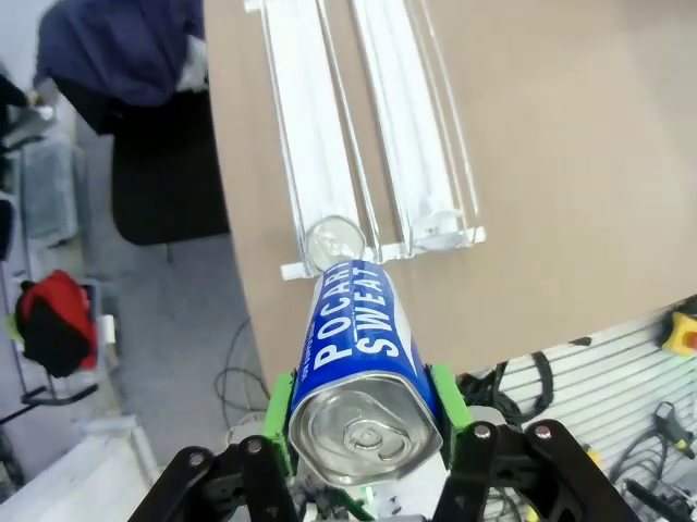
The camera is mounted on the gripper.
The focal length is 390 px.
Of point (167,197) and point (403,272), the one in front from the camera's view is point (403,272).
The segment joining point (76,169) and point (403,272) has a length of 145.6 cm.
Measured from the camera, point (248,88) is 44.1 cm away.
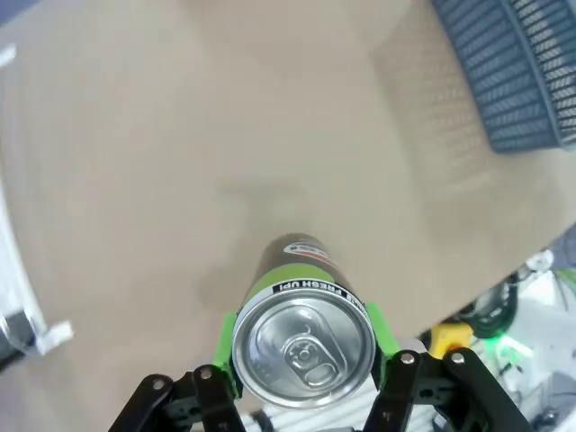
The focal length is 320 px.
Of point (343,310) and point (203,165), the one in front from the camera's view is point (343,310).
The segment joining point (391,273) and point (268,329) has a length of 27.3 cm.
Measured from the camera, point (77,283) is 29.9 cm away.
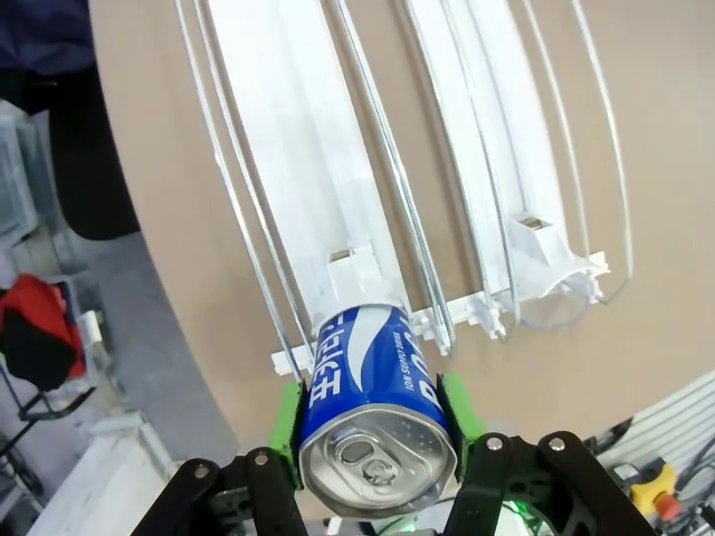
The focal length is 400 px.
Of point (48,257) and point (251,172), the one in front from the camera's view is point (251,172).
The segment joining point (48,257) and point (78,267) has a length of 14.2 cm.
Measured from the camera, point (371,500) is 12.0 cm away.
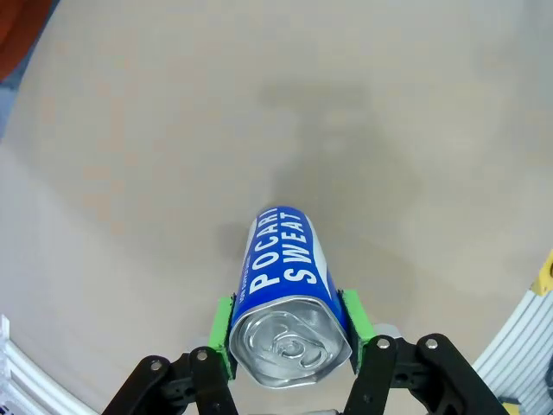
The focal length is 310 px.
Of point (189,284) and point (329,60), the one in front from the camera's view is point (329,60).
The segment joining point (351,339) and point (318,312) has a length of 1.9 cm.
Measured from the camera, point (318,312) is 12.1 cm away.
